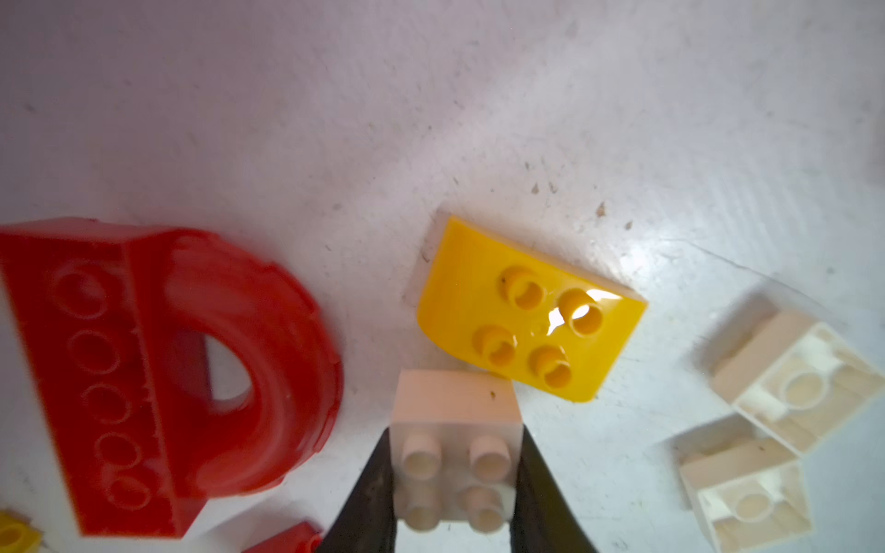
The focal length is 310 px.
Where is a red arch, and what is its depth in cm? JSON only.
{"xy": [120, 383], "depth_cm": 8.8}
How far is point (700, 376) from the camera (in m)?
0.103
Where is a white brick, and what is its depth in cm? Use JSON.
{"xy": [455, 459], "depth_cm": 7.8}
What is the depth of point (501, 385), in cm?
9.1
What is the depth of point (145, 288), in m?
0.080
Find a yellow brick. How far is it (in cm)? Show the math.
Pixel: (522, 312)
Edge pixels: (427, 275), (620, 355)
Apparent size = √((620 - 427)² + (355 - 275)²) = 209 px
Actual size ≈ 5.6 cm
Depth = focal length · actual size / apparent size = 310 · 5.6 / 209 = 8.3 cm
